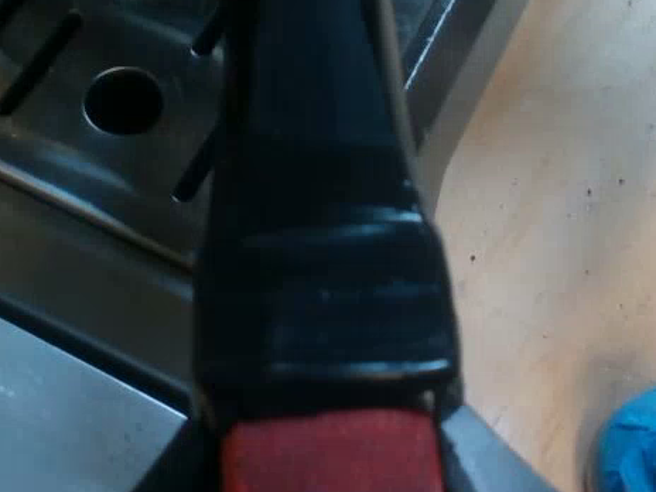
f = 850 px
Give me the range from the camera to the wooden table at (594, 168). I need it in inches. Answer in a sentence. The distance from the camera to the wooden table at (594, 168) is 10.7 in.
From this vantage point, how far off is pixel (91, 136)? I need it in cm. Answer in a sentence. The range from the camera to pixel (91, 136) is 20.0 cm.
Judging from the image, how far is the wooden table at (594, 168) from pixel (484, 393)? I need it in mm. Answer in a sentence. The wooden table at (594, 168) and pixel (484, 393) are 83 mm apart.
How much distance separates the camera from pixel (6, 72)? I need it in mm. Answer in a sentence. In this image, the depth of pixel (6, 72) is roughly 207 mm.
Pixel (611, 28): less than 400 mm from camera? Yes
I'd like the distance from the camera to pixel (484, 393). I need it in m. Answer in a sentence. The range from the camera to pixel (484, 393) is 0.241 m.
